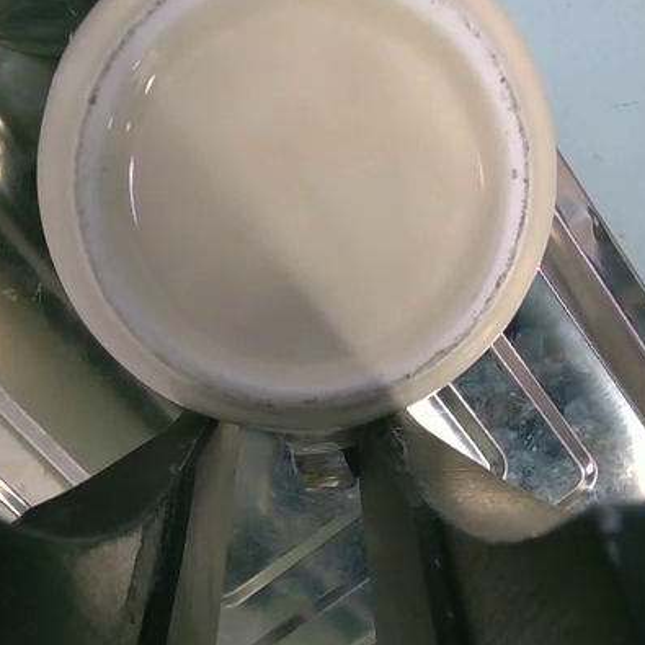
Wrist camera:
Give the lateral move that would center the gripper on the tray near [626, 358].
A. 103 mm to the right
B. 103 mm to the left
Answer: A
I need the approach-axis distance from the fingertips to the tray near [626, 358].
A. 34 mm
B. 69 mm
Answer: A
